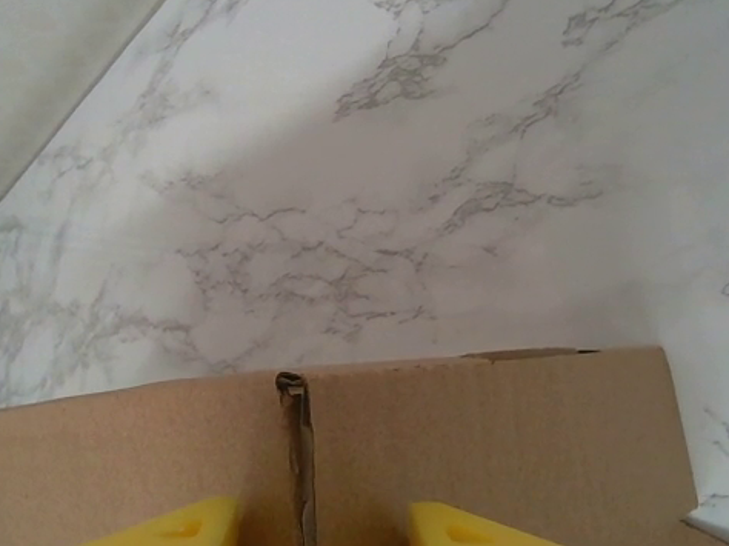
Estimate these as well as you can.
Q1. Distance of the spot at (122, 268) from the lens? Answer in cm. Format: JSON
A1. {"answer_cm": 45}

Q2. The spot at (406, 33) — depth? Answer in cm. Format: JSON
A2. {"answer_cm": 28}

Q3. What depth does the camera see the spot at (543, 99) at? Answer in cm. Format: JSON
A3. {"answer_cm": 24}

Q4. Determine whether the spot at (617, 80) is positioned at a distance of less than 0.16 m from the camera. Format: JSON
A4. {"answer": false}

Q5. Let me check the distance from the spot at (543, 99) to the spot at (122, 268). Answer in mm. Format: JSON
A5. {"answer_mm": 334}

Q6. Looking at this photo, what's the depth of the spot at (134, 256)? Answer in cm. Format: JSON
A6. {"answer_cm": 44}

